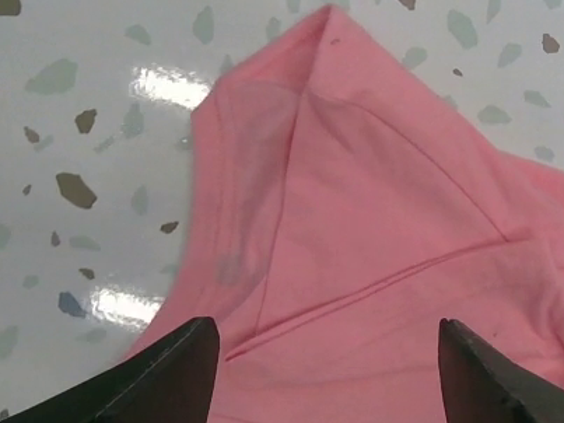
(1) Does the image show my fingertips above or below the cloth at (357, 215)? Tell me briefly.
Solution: The fingertips appear below the cloth at (357, 215) in the image.
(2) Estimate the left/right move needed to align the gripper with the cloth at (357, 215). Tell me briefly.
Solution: 0.010 m to the right, roughly.
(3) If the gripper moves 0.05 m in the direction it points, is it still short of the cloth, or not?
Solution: Yes.
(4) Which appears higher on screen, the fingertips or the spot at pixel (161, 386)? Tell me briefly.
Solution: The fingertips are higher in the image.
